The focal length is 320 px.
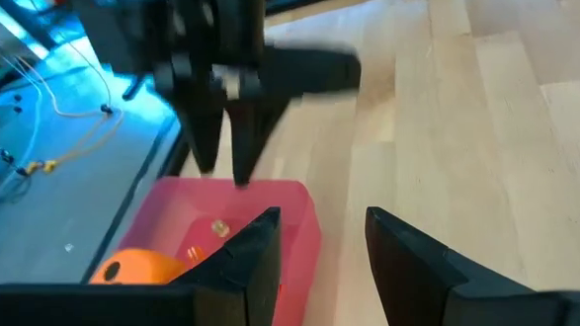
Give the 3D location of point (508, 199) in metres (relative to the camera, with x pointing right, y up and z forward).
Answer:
(0.191, -0.031, 0.277)

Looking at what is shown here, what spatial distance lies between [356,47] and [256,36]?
35.0 cm

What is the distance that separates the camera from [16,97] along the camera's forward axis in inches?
136.63

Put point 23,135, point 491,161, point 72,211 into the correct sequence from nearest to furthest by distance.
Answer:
1. point 491,161
2. point 72,211
3. point 23,135

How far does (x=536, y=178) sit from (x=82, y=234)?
6.843ft

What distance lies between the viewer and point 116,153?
216.9cm

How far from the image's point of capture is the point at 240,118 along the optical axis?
24.1cm

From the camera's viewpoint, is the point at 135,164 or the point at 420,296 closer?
the point at 420,296

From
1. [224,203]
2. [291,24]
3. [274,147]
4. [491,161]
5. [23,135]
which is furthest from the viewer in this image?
[23,135]

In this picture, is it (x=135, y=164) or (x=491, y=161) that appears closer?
(x=491, y=161)

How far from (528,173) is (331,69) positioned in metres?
0.221

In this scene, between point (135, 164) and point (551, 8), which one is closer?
point (551, 8)

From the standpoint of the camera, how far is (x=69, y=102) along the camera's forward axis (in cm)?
299.6

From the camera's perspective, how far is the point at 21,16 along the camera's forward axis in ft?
10.368

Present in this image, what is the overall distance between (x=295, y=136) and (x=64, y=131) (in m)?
2.946

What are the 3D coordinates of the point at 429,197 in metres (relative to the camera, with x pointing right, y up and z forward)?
(0.133, -0.032, 0.303)

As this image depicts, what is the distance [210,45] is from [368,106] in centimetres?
26.7

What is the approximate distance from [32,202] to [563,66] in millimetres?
2800

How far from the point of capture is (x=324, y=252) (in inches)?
12.10

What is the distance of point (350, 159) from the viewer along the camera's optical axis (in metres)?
0.365

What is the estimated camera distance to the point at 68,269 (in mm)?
1663

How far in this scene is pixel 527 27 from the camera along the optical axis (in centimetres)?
38.9

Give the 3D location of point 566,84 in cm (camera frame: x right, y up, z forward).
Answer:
(28.1, 8.0, 32.2)
